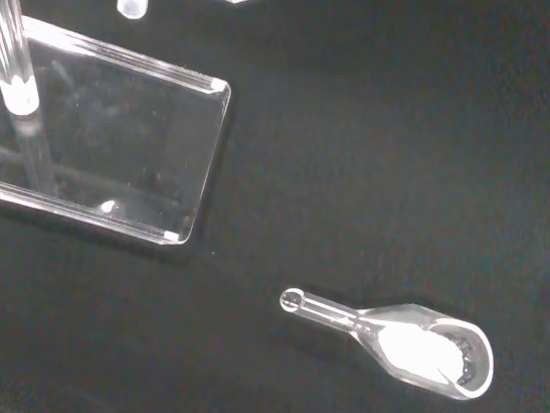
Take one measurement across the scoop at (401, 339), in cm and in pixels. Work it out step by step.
Real size ≈ 10.9 cm
Endpoints: (279, 297), (493, 372)
Size in the image = sqrt((493 - 279)^2 + (372 - 297)^2) = 227 px
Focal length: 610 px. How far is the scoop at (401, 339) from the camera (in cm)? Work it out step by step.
Distance from the camera = focal length * real size / size in the image = 610 * 10.9 / 227 = 29.3 cm
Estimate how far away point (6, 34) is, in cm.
24.0
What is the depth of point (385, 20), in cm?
37.6
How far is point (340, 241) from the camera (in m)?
0.32
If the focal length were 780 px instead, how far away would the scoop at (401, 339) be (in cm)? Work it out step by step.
Distance from the camera = focal length * real size / size in the image = 780 * 10.9 / 227 = 37.5 cm
